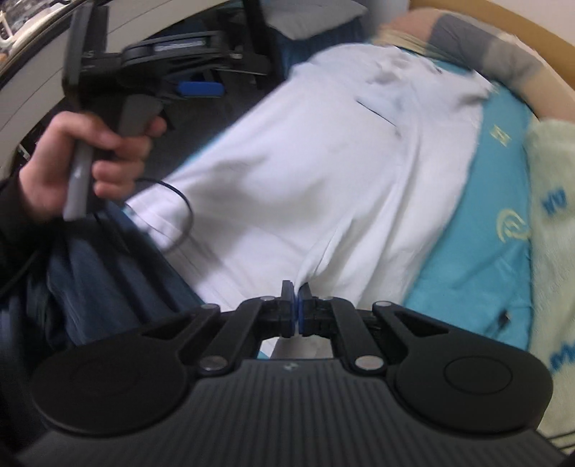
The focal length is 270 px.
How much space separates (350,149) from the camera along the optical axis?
1.280 feet

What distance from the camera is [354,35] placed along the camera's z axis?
2.976ft

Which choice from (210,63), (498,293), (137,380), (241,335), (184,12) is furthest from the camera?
(184,12)

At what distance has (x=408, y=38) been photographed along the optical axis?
1.774 feet

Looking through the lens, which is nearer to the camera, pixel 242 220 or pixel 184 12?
pixel 242 220

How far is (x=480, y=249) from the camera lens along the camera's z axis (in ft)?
0.981

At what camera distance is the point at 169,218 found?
369 mm

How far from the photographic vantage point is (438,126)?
1.259 feet

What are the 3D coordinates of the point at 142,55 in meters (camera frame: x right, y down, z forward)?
(-0.112, -0.126, 0.147)

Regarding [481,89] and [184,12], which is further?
[184,12]

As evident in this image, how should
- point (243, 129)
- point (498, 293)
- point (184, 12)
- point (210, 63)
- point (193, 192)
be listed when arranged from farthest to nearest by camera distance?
1. point (184, 12)
2. point (243, 129)
3. point (193, 192)
4. point (498, 293)
5. point (210, 63)

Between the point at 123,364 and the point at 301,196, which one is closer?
the point at 123,364

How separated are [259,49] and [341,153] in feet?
2.273

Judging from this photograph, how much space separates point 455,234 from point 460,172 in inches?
3.65

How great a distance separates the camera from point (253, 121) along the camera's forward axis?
1.525 feet

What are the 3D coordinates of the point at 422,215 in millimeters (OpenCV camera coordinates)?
(162, -11, 308)

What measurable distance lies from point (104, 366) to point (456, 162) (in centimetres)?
42.7

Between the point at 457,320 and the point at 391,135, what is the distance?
0.960 feet

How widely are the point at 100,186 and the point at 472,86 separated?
2.089ft

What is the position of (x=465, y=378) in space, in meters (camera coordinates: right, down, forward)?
(0.041, 0.037, 0.046)

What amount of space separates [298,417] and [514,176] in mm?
506

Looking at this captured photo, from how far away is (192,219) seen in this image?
0.367m

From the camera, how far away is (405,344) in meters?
0.064
